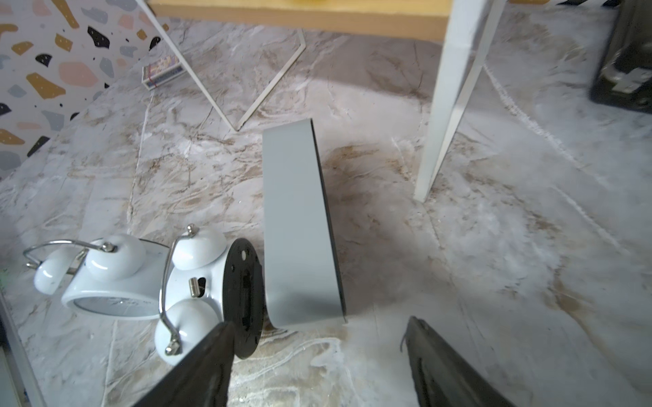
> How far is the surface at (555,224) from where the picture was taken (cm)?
19.8 cm
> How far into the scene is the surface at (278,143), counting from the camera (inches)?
6.8 in
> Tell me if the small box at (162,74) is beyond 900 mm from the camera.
no
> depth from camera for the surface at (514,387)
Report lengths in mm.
160 mm
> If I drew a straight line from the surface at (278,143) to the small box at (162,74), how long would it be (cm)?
45.6 cm
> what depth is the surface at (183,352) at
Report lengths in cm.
13.0 cm
